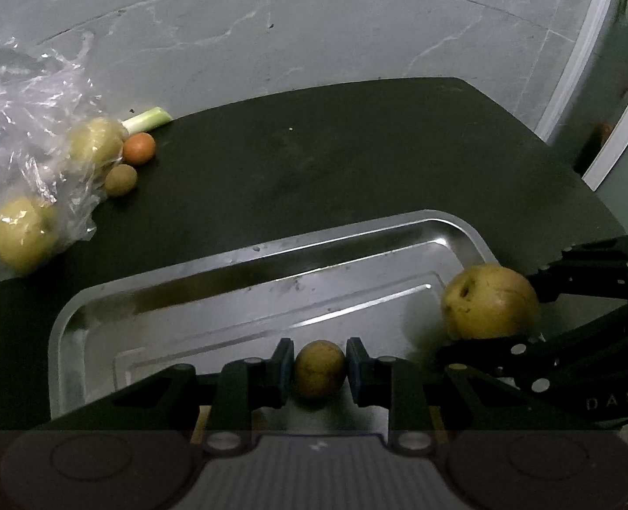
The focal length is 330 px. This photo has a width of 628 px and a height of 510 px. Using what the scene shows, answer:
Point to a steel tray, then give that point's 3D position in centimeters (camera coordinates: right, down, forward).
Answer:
(247, 256), at (-4.0, 0.1, 19.4)

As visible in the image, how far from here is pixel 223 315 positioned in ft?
0.616

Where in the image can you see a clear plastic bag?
(23, 140)

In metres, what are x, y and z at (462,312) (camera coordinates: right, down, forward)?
(0.074, 0.028, 0.149)

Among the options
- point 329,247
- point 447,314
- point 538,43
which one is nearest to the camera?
point 447,314

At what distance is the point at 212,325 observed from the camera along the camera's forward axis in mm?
184

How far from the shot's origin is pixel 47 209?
0.173m

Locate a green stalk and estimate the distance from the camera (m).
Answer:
[148, 119], 0.283 m

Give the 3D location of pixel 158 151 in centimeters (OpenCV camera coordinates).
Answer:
(-15.1, -10.1, 27.8)

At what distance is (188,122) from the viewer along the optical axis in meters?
0.306

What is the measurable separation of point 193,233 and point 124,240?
0.058 metres

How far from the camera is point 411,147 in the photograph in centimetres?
30.2

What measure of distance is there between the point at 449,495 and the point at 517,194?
1.049 feet

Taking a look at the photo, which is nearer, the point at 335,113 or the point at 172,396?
the point at 172,396

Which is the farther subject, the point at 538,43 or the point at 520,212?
the point at 538,43

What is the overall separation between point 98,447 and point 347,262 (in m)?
0.184

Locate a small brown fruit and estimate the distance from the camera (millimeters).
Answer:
(319, 374), 126 millimeters

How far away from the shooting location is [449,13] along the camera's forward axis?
34.1 cm

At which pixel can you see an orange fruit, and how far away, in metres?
(138, 149), 0.246 metres

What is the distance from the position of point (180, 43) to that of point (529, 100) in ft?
2.426

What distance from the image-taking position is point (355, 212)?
9.69 inches

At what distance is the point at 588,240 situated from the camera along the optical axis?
25.6cm
